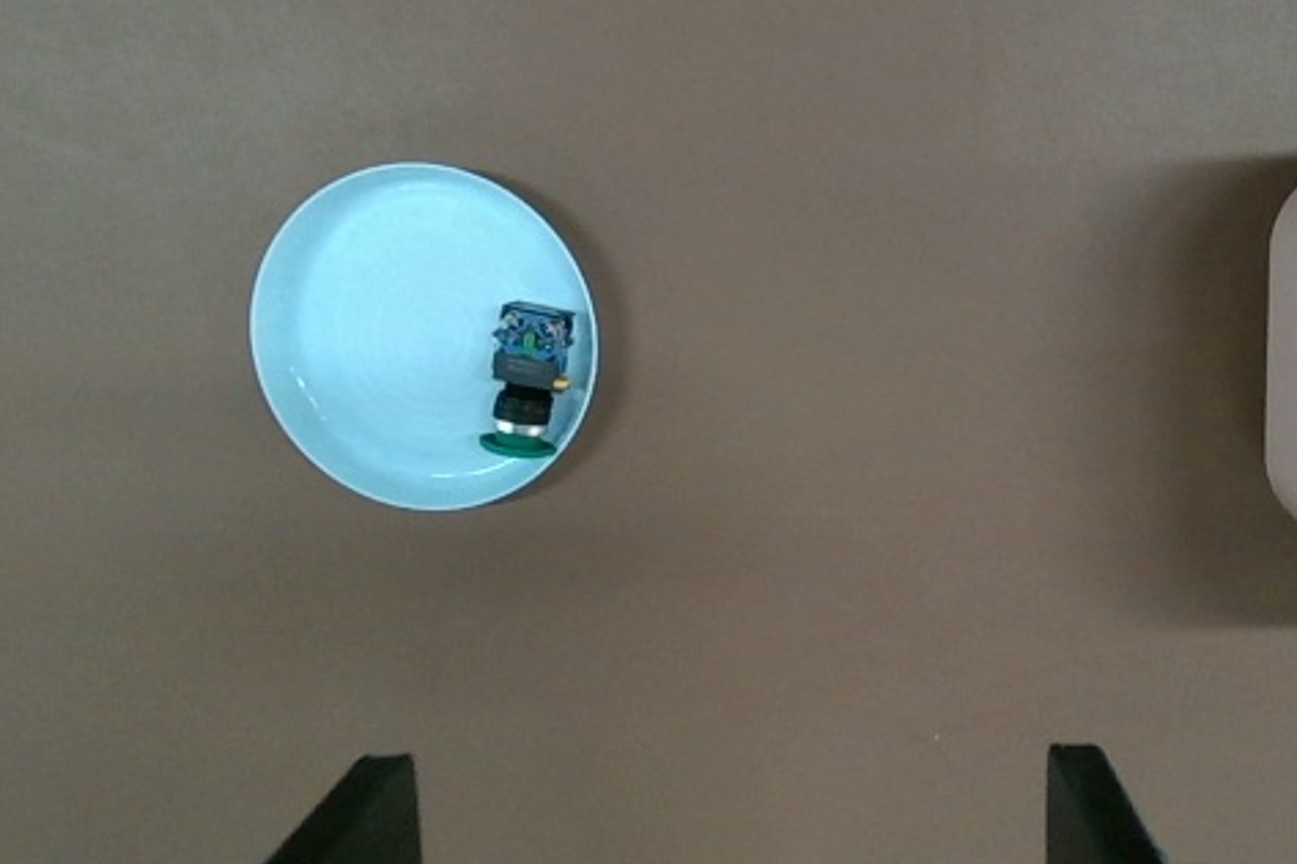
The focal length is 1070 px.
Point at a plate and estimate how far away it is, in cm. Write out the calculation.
Location: (388, 278)
Edge pixels: (250, 337), (596, 337)
Apparent size = 596 - 250 = 346 px
Physical size ≈ 18.4 cm
Distance = focal length * physical size / apparent size = 1070 * 18.4 / 346 = 56.9 cm
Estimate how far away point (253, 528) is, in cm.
59.5
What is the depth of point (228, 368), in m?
0.58
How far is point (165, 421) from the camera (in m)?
0.58
